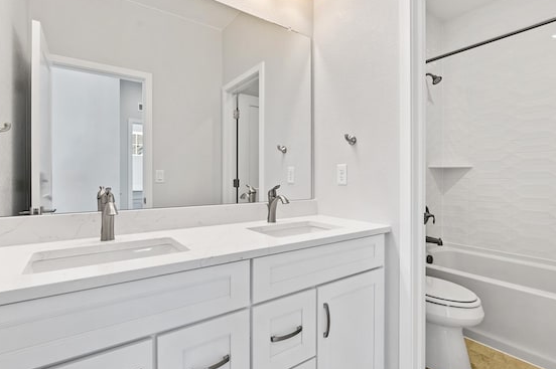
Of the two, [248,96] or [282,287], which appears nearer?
[282,287]

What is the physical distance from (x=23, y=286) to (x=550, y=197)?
2826mm

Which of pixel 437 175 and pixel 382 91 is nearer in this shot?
pixel 382 91

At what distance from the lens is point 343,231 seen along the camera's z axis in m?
1.29

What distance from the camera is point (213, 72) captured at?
1.55m

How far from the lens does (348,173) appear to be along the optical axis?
1660 mm

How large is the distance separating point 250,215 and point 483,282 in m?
1.68

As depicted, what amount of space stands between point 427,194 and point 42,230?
105 inches

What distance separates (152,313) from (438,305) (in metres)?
1.55

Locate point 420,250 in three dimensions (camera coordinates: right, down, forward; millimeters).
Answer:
(661, 306, 1362)

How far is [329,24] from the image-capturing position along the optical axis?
177cm

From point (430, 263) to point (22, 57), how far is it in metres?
2.71

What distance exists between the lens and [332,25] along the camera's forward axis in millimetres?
1746

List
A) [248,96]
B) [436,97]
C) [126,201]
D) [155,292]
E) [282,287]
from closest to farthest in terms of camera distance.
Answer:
1. [155,292]
2. [282,287]
3. [126,201]
4. [248,96]
5. [436,97]

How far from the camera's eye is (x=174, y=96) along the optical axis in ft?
4.76

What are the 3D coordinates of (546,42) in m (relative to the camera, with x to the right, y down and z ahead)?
(1.92, -1.01, 2.01)

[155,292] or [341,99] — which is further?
[341,99]

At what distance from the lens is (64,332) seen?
2.37 ft

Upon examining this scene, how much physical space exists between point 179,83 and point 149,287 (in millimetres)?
1007

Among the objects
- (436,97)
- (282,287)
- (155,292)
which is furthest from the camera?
(436,97)

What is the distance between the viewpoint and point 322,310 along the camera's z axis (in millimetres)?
1184

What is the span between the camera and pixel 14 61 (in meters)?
1.11

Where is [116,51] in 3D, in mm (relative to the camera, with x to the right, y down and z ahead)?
(-693, -574, 1300)
